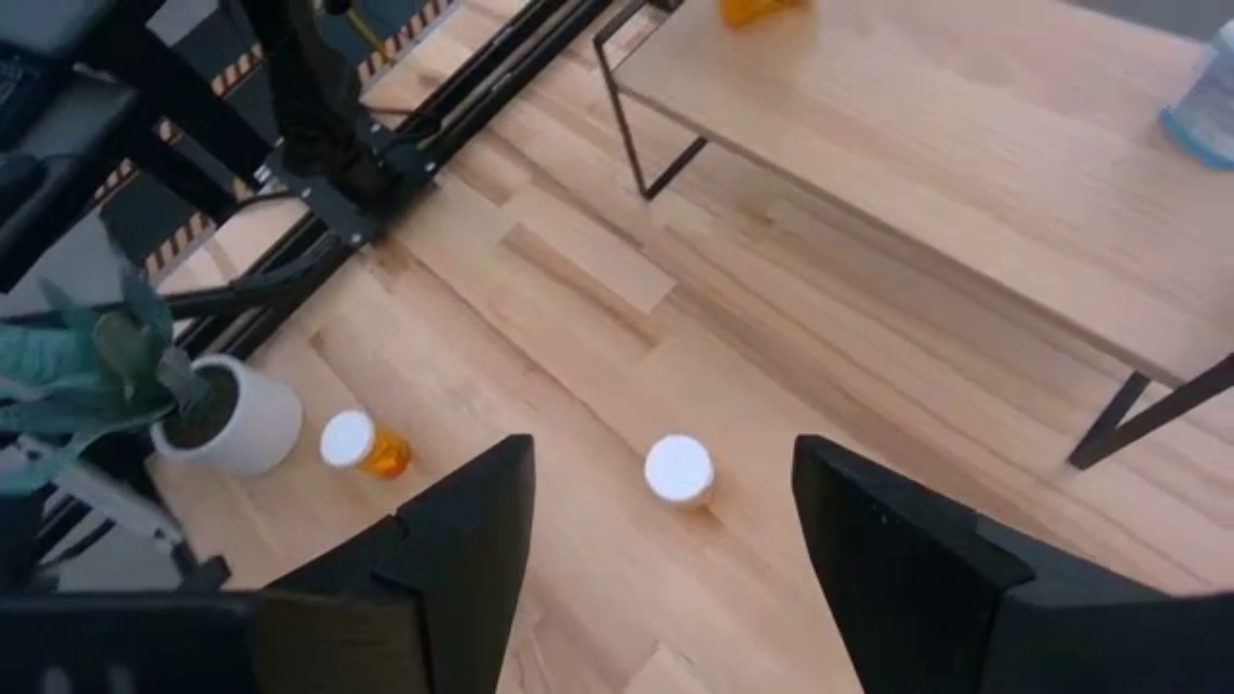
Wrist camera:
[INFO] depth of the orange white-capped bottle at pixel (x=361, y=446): 48.2 centimetres
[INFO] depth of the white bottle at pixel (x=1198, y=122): 32.4 centimetres
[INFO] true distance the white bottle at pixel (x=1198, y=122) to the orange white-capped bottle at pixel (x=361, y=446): 55.7 centimetres
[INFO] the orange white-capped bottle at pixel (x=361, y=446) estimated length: 7.6 centimetres
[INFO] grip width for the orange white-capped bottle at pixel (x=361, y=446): 4.1 centimetres
